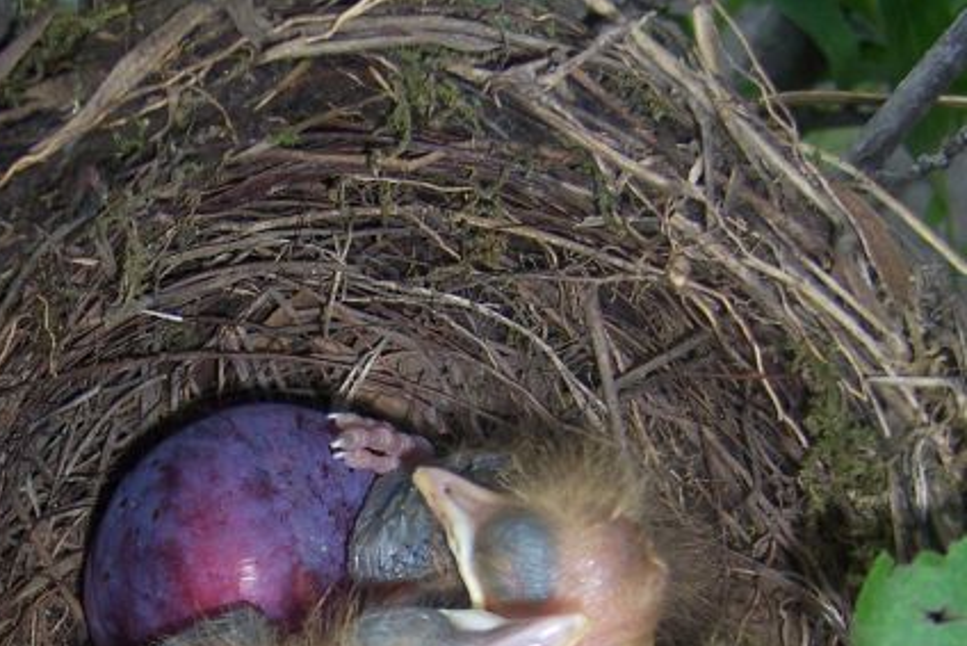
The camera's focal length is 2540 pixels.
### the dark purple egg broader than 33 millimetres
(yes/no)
No

